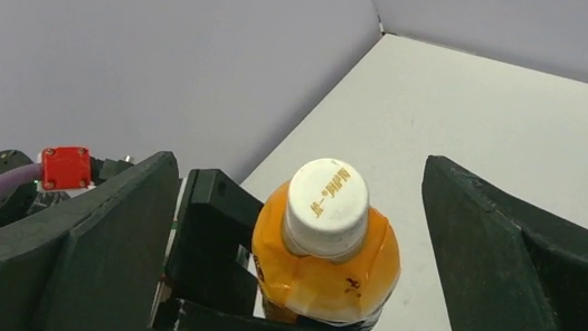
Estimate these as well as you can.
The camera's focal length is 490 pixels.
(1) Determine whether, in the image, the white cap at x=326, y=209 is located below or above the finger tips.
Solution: below
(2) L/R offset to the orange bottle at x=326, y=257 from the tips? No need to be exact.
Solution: right 1cm
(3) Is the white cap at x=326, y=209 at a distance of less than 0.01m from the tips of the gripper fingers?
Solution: no
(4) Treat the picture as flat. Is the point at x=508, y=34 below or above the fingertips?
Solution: above
